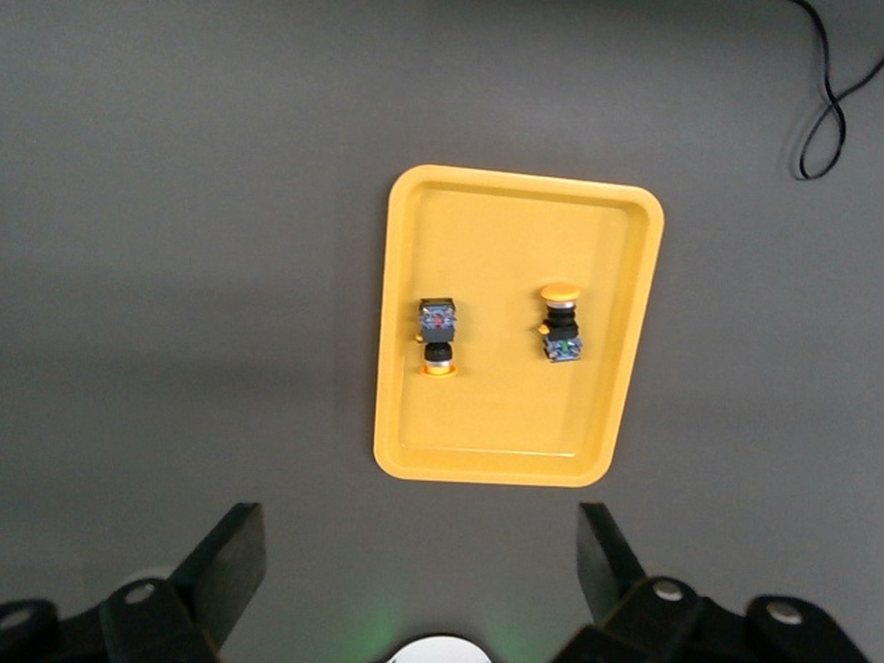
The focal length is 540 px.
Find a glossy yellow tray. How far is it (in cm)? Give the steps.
Position in the image: (479, 238)
Endpoints: (381, 319), (638, 337)
Size in pixels = sqrt((638 - 381)^2 + (337 - 319)^2) = 258 px
Actual size ≈ 26.5 cm
Depth = focal length * actual size / size in pixels = 540 * 26.5 / 258 = 55.5 cm
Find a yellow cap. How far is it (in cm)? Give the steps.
Position in the image: (557, 290)
Endpoints: (540, 292), (579, 292)
Size in pixels = 579 - 540 = 39 px
Actual size ≈ 3.8 cm
Depth = focal length * actual size / size in pixels = 540 * 3.8 / 39 = 52.6 cm
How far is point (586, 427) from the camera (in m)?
0.611
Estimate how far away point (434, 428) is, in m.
0.602
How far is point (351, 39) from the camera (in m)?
0.475
